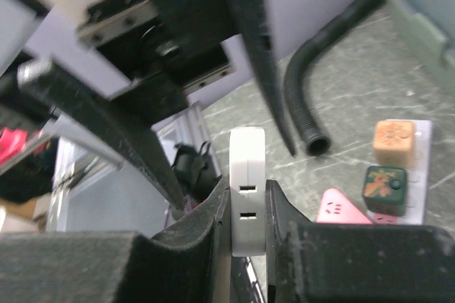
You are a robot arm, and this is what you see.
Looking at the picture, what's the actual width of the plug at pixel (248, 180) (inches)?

0.6 inches.

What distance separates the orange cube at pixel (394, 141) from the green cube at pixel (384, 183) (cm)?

7.1 centimeters.

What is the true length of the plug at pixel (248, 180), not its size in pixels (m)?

0.059 meters.

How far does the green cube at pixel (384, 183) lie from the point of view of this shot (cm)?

39.4 centimeters.

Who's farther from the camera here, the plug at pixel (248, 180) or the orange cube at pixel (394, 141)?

The orange cube.

